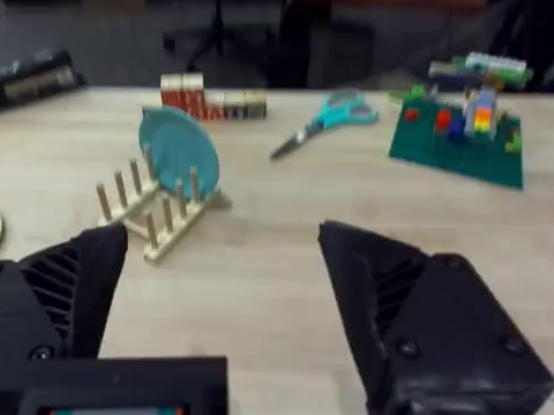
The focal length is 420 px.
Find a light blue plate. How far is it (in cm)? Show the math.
Pixel: (176, 138)
Edge pixels: (157, 110), (203, 196)
Span in the image = sqrt((203 - 157)^2 + (196 - 110)^2) = 98 px
Physical span: about 10.8 cm
Distance from the camera = focal length * physical span / span in the image = 420 * 10.8 / 98 = 46.3 cm
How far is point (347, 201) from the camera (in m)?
0.51
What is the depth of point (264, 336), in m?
0.40
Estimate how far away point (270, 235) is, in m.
0.48
